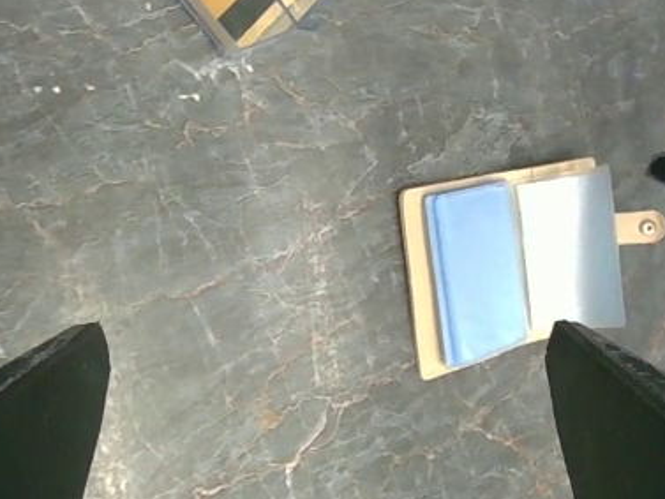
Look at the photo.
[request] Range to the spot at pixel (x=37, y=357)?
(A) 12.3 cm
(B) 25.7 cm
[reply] A
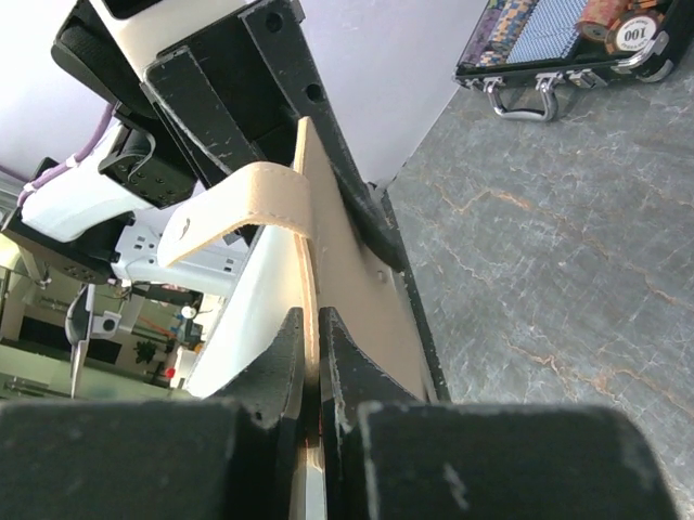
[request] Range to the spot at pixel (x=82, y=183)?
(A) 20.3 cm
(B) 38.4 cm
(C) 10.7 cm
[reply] B
